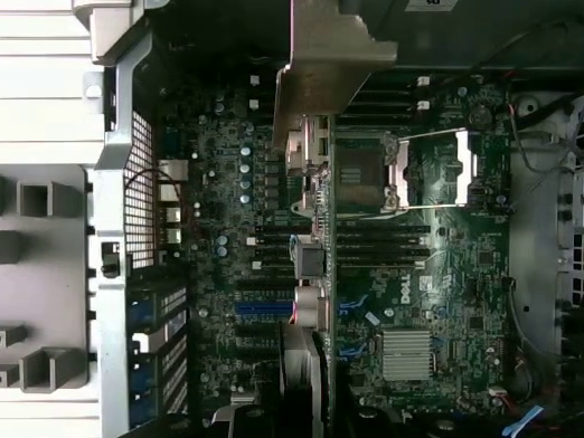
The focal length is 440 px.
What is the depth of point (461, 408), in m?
0.395
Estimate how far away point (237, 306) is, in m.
0.390
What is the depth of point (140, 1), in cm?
23.8
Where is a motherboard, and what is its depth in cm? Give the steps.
Pixel: (411, 206)
Endpoints: (179, 250), (507, 246)
Size in the image = √((507 − 179)² + (250 − 246)²) = 328 px
True size ≈ 29.2 cm
Depth = focal length × true size / size in the image = 440 × 29.2 / 328 = 39.2 cm
